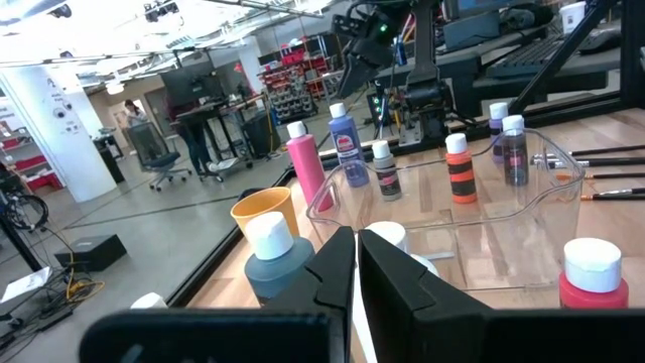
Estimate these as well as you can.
I need to center on the tray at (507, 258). Shift left or right?
A) left
B) right

B

I need to center on the cup at (260, 203). Shift left or right?
A) right
B) left

B

wrist camera: gripper needs up or down to point at the tray?
A) down
B) up

A

Moving forward 90 mm along where it's aimed, does the hand stay short of the tray?
A) No
B) Yes

B

What's the approach-axis offset to the cup at (260, 203) from the fingertips?
A) 683 mm
B) 319 mm

B

